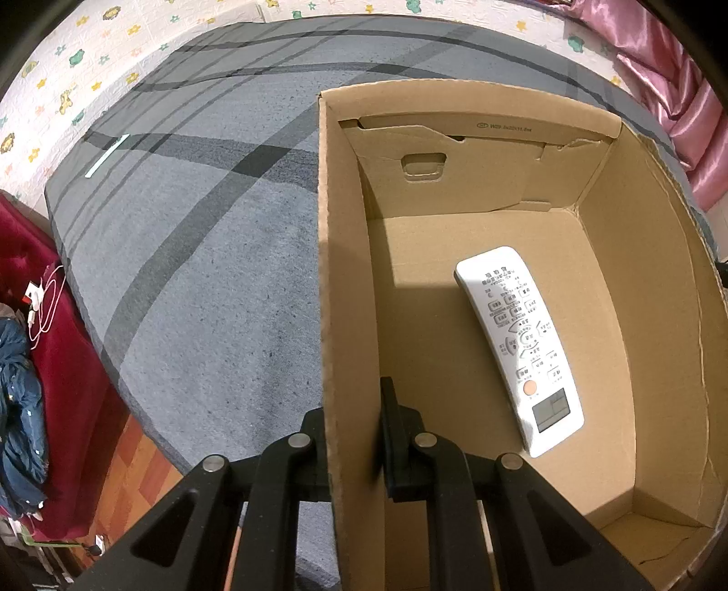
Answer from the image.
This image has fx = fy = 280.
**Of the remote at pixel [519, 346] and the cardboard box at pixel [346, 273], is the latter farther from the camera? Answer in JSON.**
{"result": false}

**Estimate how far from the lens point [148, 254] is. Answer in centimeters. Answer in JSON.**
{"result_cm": 23.8}

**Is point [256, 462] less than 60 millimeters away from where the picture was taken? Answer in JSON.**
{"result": false}

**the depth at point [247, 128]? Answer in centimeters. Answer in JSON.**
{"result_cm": 30.8}

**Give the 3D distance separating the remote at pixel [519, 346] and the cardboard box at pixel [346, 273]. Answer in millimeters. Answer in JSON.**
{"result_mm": 118}

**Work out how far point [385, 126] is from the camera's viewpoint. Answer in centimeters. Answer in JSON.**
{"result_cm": 13.2}

